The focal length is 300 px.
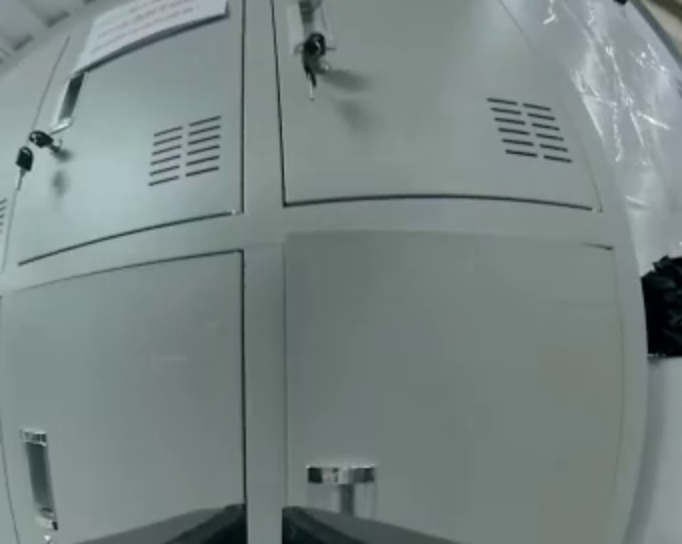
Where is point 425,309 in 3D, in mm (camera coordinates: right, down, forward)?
(58, 24, 214)

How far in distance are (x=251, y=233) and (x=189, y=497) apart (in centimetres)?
21.1

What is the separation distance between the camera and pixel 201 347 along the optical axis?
0.20 m

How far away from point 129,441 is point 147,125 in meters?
0.30

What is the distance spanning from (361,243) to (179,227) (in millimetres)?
144

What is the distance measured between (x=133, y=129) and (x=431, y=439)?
0.38 metres

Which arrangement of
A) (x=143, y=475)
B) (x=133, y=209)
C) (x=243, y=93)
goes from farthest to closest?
1. (x=243, y=93)
2. (x=133, y=209)
3. (x=143, y=475)

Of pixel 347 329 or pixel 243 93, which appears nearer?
pixel 347 329

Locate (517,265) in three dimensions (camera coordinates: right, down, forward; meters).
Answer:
(0.131, -0.010, 0.227)

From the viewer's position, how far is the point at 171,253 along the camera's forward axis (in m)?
0.22

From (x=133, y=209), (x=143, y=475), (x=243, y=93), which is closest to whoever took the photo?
(x=143, y=475)

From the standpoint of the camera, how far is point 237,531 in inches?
2.59

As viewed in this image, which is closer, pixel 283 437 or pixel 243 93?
pixel 283 437

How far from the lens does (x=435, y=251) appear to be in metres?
0.23

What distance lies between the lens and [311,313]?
0.688 ft

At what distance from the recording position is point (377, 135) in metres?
0.26

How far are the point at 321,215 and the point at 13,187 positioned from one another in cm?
38.9

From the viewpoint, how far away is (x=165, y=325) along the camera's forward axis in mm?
203

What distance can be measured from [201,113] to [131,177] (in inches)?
3.50

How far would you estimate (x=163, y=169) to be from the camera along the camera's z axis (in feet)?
0.80

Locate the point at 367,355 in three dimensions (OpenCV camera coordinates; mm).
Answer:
(19, 55, 203)

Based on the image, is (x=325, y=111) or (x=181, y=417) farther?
(x=325, y=111)

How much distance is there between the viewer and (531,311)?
0.715ft
